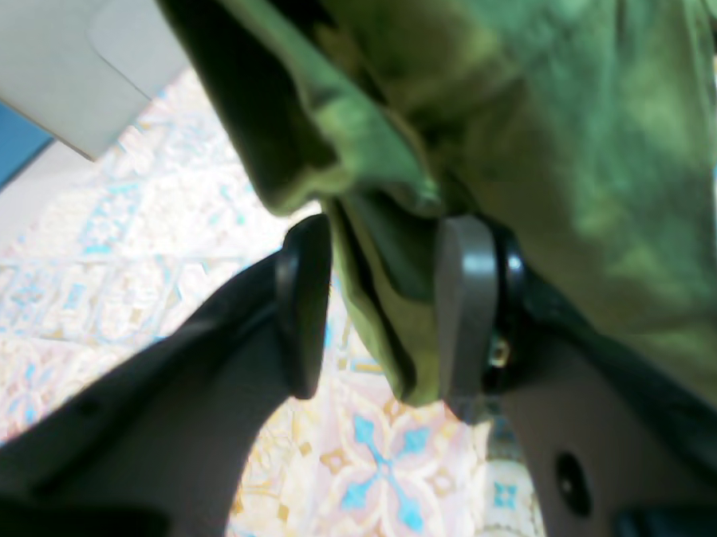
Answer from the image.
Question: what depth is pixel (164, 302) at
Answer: 0.385 m.

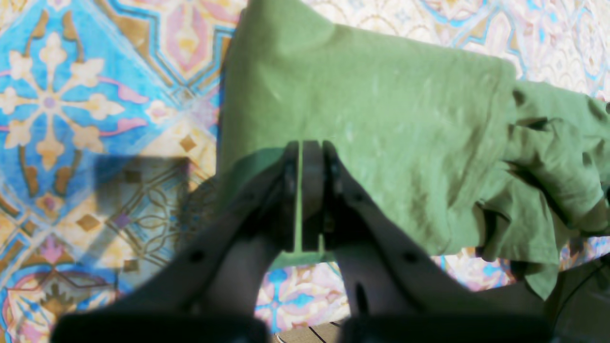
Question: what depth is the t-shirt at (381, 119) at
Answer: 0.160 m.

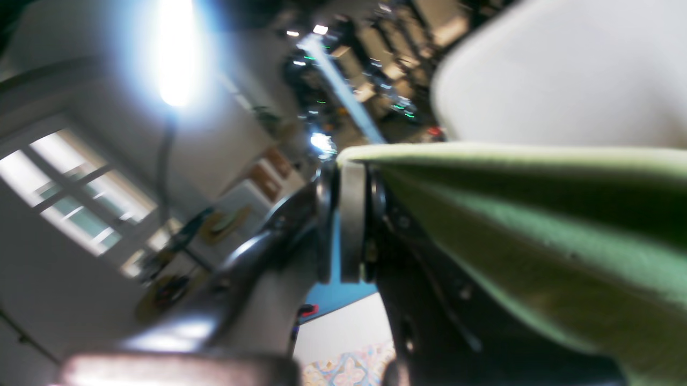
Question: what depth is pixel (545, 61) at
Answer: 0.362 m.

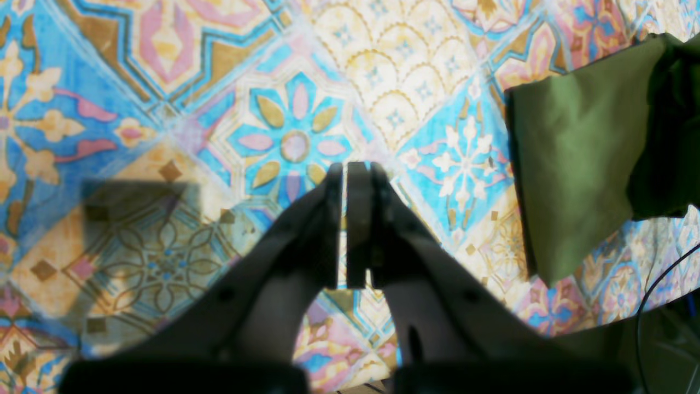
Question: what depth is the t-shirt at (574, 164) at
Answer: 0.231 m.

